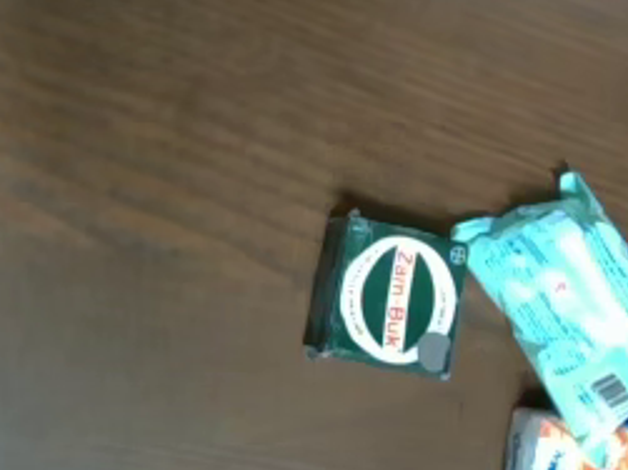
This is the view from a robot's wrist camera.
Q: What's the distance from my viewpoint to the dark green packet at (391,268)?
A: Approximately 35.8 cm.
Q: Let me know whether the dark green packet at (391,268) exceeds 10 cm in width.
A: No.
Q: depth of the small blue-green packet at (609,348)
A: Approximately 37.3 cm.
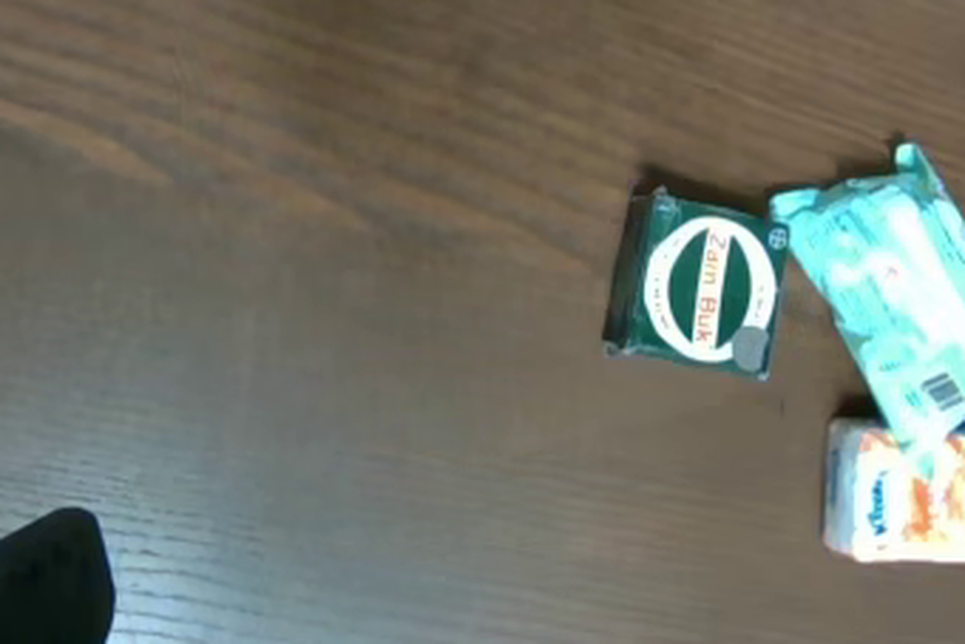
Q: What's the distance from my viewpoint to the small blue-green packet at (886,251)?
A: Approximately 37.4 cm.
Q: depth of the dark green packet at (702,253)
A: Approximately 35.8 cm.
